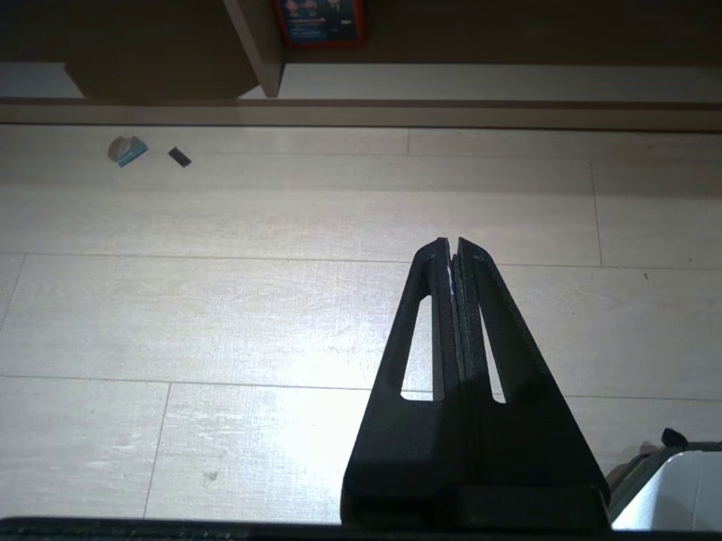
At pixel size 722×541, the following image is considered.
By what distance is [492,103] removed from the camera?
76.4 cm

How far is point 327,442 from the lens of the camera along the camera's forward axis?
26.73 inches

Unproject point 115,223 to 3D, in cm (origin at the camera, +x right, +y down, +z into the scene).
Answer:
(-40.2, -7.8, 84.5)

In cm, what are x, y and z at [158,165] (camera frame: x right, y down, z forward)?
(-34.5, -18.1, 87.6)

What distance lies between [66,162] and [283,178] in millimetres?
387

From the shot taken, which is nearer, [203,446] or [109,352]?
[203,446]

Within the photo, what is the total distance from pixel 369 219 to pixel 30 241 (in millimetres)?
559

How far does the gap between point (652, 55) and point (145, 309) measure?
90.4cm

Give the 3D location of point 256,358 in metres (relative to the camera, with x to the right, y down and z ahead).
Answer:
(-0.152, 0.128, 0.735)

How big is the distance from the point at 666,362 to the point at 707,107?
409 millimetres

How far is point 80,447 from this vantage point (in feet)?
2.364

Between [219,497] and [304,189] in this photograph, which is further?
[304,189]

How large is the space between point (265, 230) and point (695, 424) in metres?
0.698

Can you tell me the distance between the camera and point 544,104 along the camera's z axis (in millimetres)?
752

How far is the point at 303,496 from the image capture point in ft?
2.157

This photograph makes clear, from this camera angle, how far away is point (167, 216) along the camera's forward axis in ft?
2.752

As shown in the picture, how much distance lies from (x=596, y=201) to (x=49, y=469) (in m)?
0.902

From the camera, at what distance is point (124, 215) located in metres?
0.848

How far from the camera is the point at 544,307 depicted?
2.324 feet

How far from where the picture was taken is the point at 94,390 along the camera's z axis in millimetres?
748

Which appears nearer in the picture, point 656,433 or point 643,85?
point 656,433
